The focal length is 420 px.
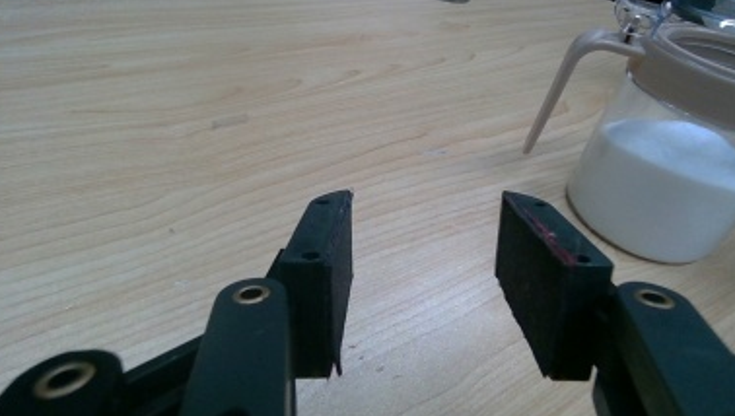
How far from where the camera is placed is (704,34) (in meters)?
0.180

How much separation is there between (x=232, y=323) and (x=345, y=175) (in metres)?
0.174

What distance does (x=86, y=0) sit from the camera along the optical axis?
37.9 cm

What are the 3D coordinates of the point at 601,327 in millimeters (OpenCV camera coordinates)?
(39, 20, 69)

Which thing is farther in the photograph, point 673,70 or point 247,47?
point 247,47

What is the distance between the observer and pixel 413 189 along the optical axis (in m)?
0.229

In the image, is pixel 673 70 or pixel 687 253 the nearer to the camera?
pixel 673 70

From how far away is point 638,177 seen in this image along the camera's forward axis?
0.185 metres

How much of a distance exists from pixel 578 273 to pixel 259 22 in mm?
385

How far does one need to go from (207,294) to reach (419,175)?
12.7cm

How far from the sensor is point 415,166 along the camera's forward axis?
24.5cm

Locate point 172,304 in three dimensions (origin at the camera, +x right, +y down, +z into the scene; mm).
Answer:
(-75, 37, 166)

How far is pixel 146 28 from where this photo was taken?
1.152 feet

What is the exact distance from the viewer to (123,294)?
167 millimetres

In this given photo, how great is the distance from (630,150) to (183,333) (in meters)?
0.202

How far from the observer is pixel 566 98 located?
1.086ft
